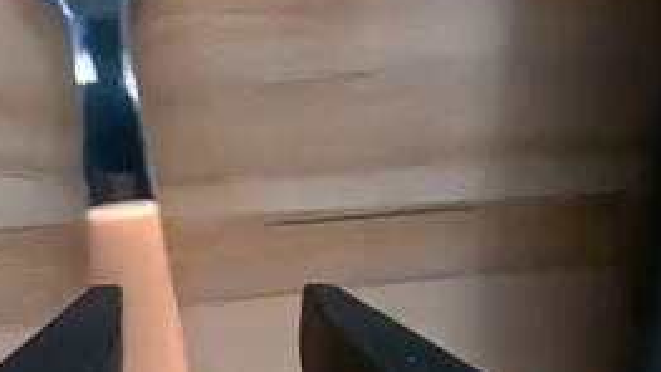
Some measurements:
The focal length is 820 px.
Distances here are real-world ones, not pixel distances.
The distance from point 501,79 to point 177,333 is 6.1 centimeters.
Going straight from point 157,64 to point 242,197 covers 2.4 centimeters.
In this photo, of point 461,260 and point 157,64, the more distant one is point 461,260.
Of point 177,333 and point 415,363, the more remote from the camera is point 177,333.
